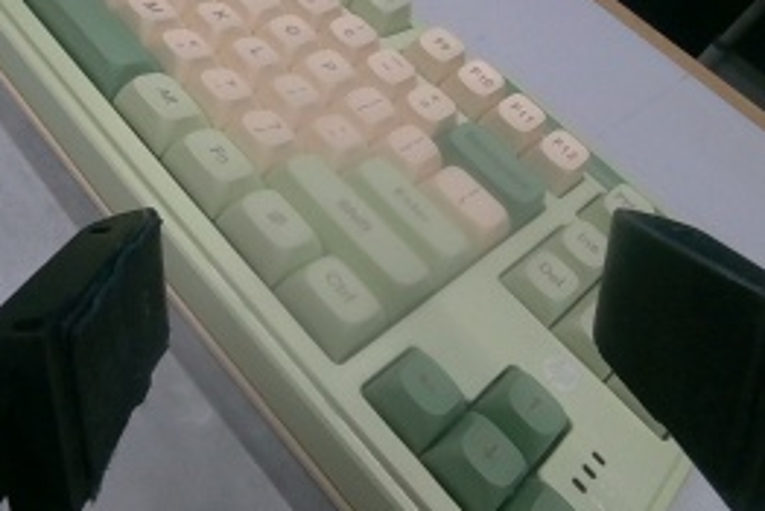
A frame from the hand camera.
**Who's closer to the camera, the keyboard seen at (381,197) or the Ctrl key seen at (325,296)?**
The Ctrl key

**How much jaw opening does the Ctrl key seen at (325,296) require? Use cm.**
~2.1 centimeters

**What's the distance from my viewpoint to the wide green key seen at (112,56)? Use cm.**
~17.2 centimeters

**Between the Ctrl key seen at (325,296) and the keyboard seen at (381,197), how far is it? Use cm.**
~3.9 centimeters

